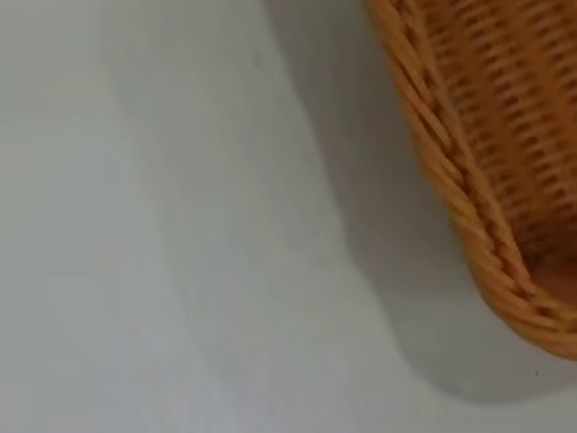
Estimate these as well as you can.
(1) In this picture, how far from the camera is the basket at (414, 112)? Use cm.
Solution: Around 39.2 centimetres.
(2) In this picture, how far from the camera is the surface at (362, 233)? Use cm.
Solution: Around 47.4 centimetres.
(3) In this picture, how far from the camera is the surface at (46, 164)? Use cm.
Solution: Around 46.7 centimetres.
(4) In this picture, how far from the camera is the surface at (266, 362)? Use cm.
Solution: Around 45.7 centimetres.
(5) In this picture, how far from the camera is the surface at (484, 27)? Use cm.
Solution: Around 48.7 centimetres.
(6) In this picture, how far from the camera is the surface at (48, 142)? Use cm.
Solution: Around 46.9 centimetres.
